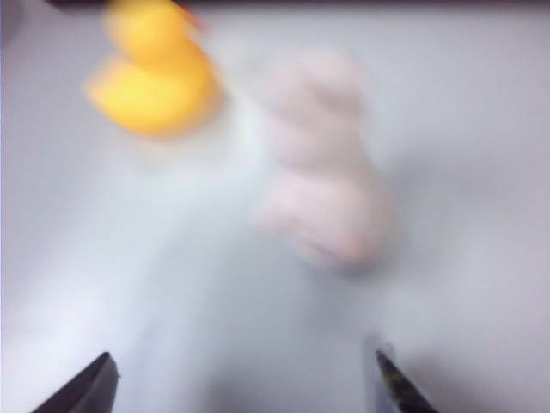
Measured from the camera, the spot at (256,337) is 0.122 m away.
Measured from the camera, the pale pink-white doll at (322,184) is 0.102 m away.
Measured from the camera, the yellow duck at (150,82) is 0.154 m away.
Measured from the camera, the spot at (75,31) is 0.220 m away.
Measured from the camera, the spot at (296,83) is 0.088 m away.
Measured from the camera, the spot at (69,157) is 0.176 m away.
